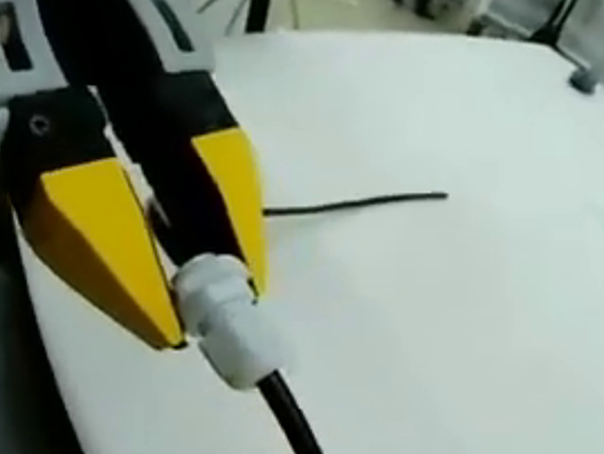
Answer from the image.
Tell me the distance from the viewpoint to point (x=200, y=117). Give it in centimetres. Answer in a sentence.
Seen from the camera, point (x=200, y=117) lies at a depth of 13.1 centimetres.
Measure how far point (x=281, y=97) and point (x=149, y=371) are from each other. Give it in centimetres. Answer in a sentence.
Measured in 3D, the distance from point (x=281, y=97) to point (x=149, y=371) is 34.6 centimetres.
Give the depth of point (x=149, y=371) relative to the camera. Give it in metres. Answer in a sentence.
Point (x=149, y=371) has a depth from the camera of 0.255 metres.
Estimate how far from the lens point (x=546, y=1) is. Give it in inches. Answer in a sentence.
The distance from the camera to point (x=546, y=1) is 85.1 inches.
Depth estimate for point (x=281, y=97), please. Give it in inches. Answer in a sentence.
In this image, the depth of point (x=281, y=97) is roughly 20.1 inches.
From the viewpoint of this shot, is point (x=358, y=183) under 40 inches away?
yes
